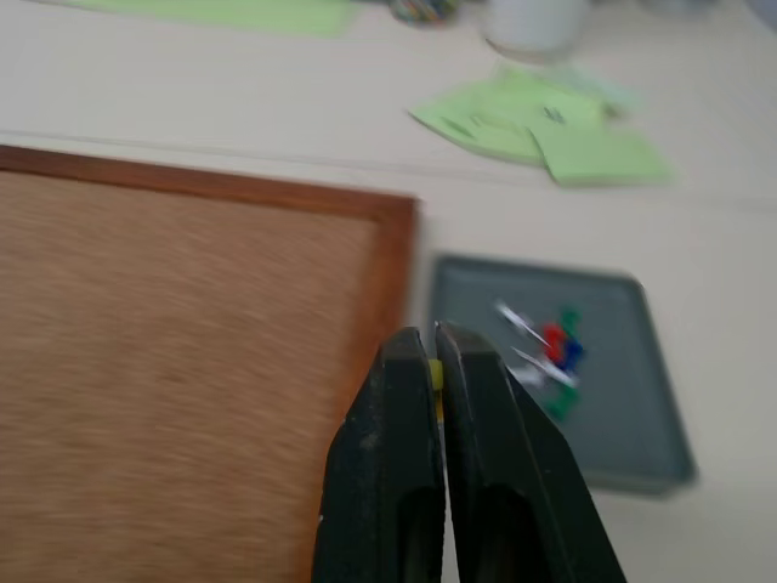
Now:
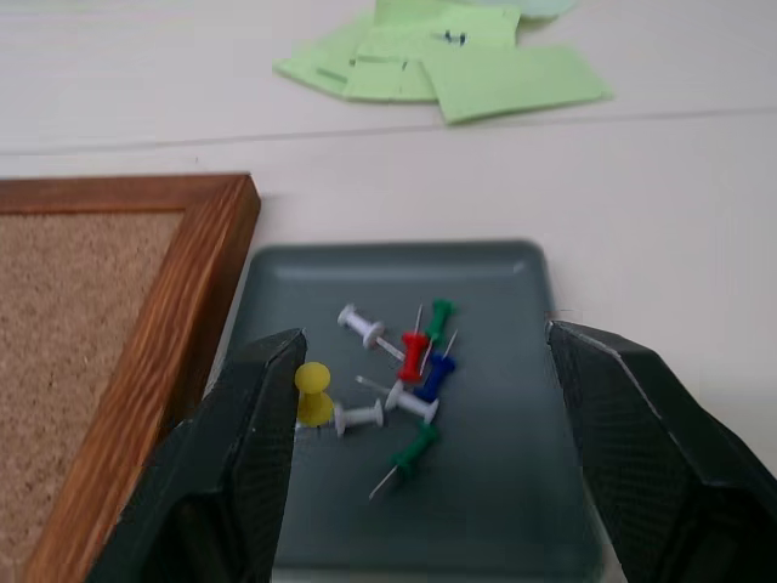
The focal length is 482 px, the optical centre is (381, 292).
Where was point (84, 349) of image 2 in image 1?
[322, 307]
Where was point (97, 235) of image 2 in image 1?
[311, 227]
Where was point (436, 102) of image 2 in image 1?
[543, 161]
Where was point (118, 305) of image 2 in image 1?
[342, 280]
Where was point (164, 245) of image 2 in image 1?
[367, 242]
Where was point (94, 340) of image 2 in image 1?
[329, 302]
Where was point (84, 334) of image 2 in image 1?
[321, 297]
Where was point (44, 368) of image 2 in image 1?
[295, 317]
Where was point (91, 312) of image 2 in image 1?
[322, 282]
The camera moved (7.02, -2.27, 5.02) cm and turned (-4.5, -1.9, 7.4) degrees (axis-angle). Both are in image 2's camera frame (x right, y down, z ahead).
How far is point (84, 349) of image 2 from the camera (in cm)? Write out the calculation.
Same point in image 1: (322, 307)
Lens distortion: small
With the camera's turn undone = (322, 307) rotated by (4.5, 1.9, -7.4) degrees = (338, 276)
Parallax in x = 338 - 84 = 254 px
Pixels from centre = 338 - 381 = -43 px
Depth = (focal length · move right - pixels from centre · move ahead) / parallax = (482 · 7.02 - (-43) · 5.02) / 254 = (3383.64 - (-215.86)) / 254 = 3599.5 / 254 = 14.2 cm
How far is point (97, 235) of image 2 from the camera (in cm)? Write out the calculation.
Same point in image 1: (311, 227)
Lens distortion: small
With the camera's turn undone = (311, 227) rotated by (4.5, 1.9, -7.4) degrees = (316, 197)
Parallax in x = 316 - 97 = 219 px
Pixels from centre = 316 - 381 = -65 px
Depth = (focal length · move right - pixels from centre · move ahead) / parallax = (482 · 7.02 - (-65) · 5.02) / 219 = (3383.64 - (-326.3)) / 219 = 3709.94 / 219 = 16.9 cm
